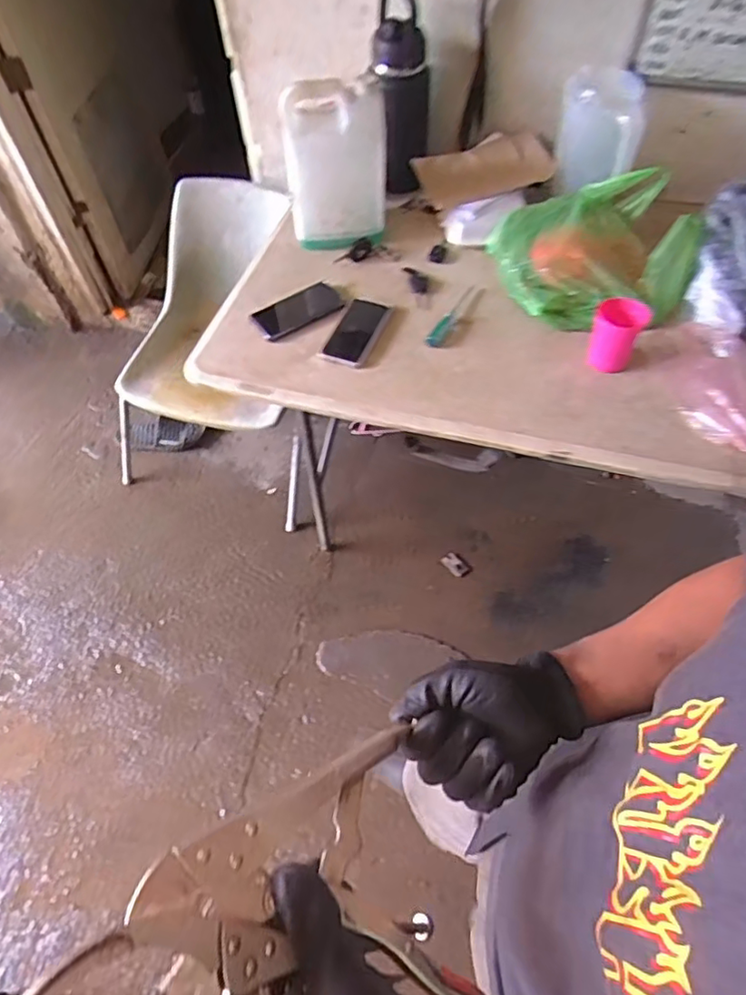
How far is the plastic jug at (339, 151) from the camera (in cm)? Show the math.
Endpoints: (328, 79), (343, 248)
Real size ≈ 33.2 cm
Size in the image = √((343 − 328)² + (248 − 79)²) = 170 px
Focal length ≈ 580 px
Distance = focal length × real size ÷ size in the image = 580 × 33.2 ÷ 170 = 113.3 cm
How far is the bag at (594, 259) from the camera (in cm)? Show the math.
Endpoints: (486, 249), (700, 249)
Real size ≈ 40.3 cm
Size in the image = 700 − 486 = 214 px
Distance = focal length × real size ÷ size in the image = 580 × 40.3 ÷ 214 = 109.2 cm
